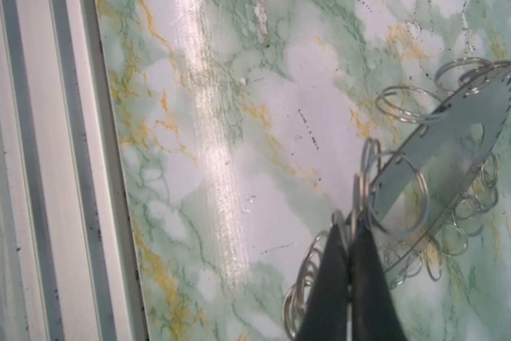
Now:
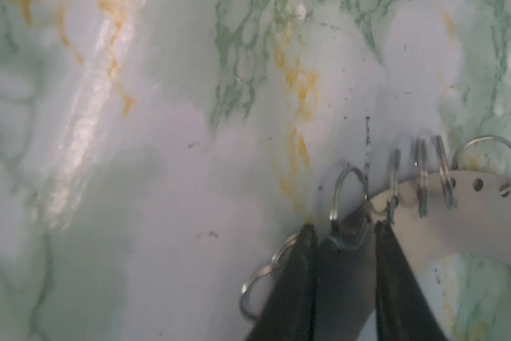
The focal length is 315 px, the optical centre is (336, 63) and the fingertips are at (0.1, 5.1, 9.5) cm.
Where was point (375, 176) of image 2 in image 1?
[317, 135]
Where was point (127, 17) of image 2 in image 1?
[177, 126]
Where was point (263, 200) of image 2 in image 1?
[268, 172]
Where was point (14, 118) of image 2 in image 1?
[160, 185]
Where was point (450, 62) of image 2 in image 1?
[329, 58]
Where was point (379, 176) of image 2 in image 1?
[319, 134]
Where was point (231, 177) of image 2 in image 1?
[249, 168]
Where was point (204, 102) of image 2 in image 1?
[222, 143]
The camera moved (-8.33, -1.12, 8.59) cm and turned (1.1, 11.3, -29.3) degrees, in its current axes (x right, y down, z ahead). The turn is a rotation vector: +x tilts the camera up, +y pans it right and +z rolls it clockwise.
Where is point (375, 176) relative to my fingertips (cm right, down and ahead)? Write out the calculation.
In image 1: (317, 135)
Lens distortion: small
With the camera's turn undone = (317, 135) rotated by (-1.1, -11.3, 29.3) degrees = (219, 109)
Disparity in x = 219 - 375 = -156 px
Pixels from centre = 219 - 336 = -117 px
Depth = (focal length * move right - pixels from centre * move ahead) / disparity = (315 * (-8.33) - (-117) * 8.59) / (-156) = (-2623.95 - (-1005.03)) / (-156) = -1618.92 / (-156) = 10.4 cm
Right of the camera ~ 1.2 cm
Down from the camera ~ 3.4 cm
From the fingertips = (right, down, depth) - fingertips = (1.2, 3.4, 10.4) - (0.1, 5.1, 9.5) = (1.1, -1.7, 0.9) cm
Is that point where the fingertips would close? maybe
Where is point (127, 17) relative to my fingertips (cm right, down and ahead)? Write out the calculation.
In image 1: (177, 126)
Lens distortion: small
With the camera's turn undone = (177, 126) rotated by (-1.1, -11.3, 29.3) degrees = (77, 26)
Disparity in x = 77 - 127 = -50 px
Pixels from centre = 77 - 336 = -259 px
Depth = (focal length * move right - pixels from centre * move ahead) / disparity = (315 * (-8.33) - (-259) * 8.59) / (-50) = (-2623.95 - (-2224.81)) / (-50) = -399.14 / (-50) = 8.0 cm
Right of the camera = (x - centre x) * depth / focal length = (127 - 336) * 8.0 / 315 = -5.3 cm
Down from the camera = (y - centre y) * depth / focal length = (17 - 63) * 8.0 / 315 = -1.2 cm
From the fingertips = (right, down, depth) - fingertips = (-5.3, -1.2, 8.0) - (0.1, 5.1, 9.5) = (-5.4, -6.3, -1.5) cm
Is that point where the fingertips would close? no
